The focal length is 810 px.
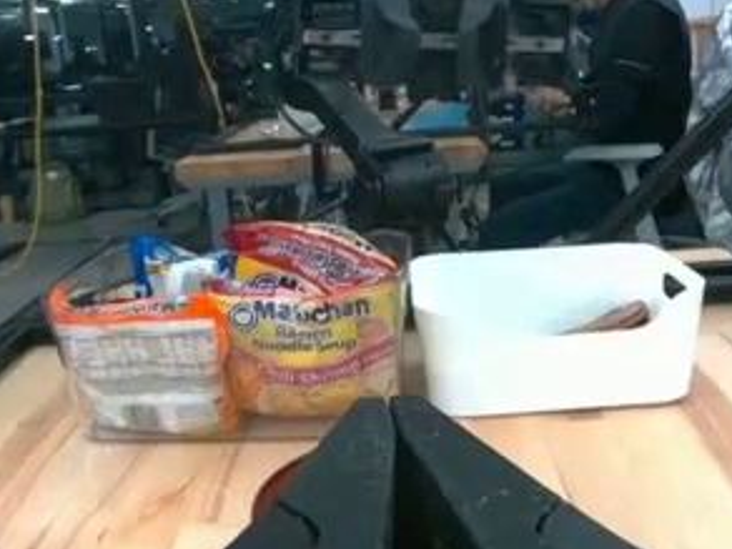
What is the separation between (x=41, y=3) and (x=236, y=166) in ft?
9.47

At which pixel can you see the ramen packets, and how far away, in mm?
[317,337], 567 mm

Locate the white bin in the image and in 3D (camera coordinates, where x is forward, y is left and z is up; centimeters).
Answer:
(545, 359), at (57.6, -12.5, -6.0)

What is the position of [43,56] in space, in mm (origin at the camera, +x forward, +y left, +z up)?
(4341, 1757, 1187)

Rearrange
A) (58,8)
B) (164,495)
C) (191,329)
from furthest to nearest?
(58,8)
(191,329)
(164,495)

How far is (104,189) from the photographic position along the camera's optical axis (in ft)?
14.69

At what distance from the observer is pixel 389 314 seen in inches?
22.41

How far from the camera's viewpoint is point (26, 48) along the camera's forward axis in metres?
4.36

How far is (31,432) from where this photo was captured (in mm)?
603

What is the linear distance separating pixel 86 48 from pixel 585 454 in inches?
173.12

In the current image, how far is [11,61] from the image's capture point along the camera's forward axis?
437.2 cm

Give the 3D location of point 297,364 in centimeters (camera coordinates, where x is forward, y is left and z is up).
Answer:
(57.7, 5.0, -6.4)

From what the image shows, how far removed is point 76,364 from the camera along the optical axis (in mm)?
559

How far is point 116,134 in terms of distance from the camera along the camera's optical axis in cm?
442.3

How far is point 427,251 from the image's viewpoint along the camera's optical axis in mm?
761

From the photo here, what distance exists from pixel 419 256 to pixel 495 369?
0.18m

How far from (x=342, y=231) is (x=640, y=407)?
24.9 cm

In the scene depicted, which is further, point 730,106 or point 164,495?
point 730,106

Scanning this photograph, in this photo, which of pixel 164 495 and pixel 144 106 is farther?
pixel 144 106
